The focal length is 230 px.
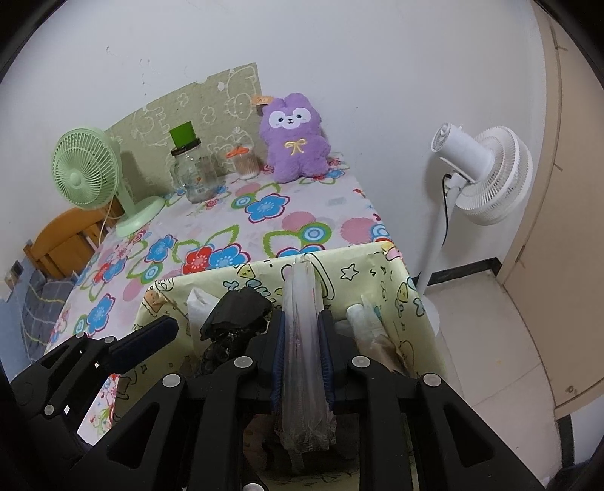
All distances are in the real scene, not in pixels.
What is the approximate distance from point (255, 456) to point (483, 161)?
656mm

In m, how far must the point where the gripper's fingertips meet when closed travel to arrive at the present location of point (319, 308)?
0.015

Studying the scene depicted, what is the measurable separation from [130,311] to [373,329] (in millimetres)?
341

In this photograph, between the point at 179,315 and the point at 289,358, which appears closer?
the point at 289,358

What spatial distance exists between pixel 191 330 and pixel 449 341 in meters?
1.044

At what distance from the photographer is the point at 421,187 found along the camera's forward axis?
652mm

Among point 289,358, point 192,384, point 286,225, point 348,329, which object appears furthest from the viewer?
point 286,225

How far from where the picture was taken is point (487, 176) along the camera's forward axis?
39.9cm

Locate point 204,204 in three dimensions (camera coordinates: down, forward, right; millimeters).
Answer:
(-121, 479, -212)

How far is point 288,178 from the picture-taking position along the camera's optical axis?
460mm

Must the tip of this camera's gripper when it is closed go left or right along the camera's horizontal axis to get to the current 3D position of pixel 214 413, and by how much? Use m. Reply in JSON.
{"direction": "left", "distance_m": 0.026}

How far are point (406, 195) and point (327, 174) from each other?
0.352 m

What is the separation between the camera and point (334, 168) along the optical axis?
485 millimetres

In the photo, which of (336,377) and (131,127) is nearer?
(336,377)

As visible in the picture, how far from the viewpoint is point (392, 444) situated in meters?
0.041

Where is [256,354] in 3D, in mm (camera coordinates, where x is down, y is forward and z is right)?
(38, 86, -17)

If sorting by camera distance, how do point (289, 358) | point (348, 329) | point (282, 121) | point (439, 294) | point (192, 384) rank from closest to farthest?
point (192, 384) → point (289, 358) → point (348, 329) → point (282, 121) → point (439, 294)

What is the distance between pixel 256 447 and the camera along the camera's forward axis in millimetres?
118

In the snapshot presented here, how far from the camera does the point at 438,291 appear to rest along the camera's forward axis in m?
1.018

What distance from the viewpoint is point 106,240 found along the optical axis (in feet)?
1.619

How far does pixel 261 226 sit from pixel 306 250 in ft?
0.332

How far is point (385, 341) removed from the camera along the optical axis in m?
0.145

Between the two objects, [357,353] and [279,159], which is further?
[279,159]

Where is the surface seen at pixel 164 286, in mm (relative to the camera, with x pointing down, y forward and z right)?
(22, 161, -108)

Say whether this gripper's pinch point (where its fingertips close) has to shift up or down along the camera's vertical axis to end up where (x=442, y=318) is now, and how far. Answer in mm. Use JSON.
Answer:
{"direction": "down", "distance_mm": 240}

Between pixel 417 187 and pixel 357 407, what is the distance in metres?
0.740

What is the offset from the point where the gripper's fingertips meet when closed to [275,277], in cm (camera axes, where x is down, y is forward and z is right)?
(-2.4, 3.3, -1.8)
